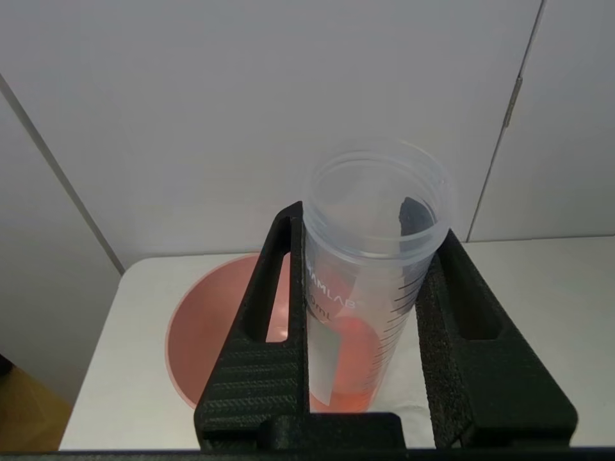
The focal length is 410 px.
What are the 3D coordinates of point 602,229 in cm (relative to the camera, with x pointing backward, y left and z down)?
(-44.9, -33.3, -0.1)

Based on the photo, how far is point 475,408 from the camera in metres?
0.064

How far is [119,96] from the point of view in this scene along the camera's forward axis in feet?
1.077

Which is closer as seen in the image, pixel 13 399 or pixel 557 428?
pixel 557 428

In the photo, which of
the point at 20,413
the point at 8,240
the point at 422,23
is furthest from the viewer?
the point at 20,413

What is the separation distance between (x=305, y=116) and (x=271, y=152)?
0.047 metres

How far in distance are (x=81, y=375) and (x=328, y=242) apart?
3.056 ft

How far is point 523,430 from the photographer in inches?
2.42

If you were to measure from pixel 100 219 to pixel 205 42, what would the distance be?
234 millimetres

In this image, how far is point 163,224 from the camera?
17.31 inches

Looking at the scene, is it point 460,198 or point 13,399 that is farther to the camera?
point 13,399

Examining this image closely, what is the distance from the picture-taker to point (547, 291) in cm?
41.4

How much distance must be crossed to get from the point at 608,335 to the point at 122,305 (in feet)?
1.581

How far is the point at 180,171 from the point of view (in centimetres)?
38.5

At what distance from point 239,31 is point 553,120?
0.270m

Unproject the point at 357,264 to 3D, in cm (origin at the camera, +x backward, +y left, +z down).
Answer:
(-9.4, -1.1, 0.8)

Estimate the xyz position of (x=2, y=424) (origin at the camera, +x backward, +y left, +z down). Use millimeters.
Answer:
(-1149, 826, 526)

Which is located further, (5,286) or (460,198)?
(5,286)

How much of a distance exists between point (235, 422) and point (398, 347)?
343mm

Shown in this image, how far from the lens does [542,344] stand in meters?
0.376

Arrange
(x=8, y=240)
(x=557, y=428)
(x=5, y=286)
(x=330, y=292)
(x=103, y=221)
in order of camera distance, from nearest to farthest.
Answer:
(x=557, y=428)
(x=330, y=292)
(x=103, y=221)
(x=8, y=240)
(x=5, y=286)

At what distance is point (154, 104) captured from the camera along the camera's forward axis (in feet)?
1.092

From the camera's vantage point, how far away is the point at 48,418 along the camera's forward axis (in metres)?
1.147
